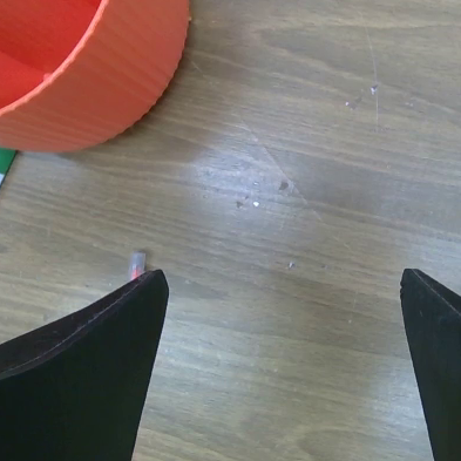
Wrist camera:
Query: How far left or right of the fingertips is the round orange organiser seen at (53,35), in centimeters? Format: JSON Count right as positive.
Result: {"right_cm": -10.7}
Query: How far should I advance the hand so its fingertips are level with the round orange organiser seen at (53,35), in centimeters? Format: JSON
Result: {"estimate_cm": 12.1}
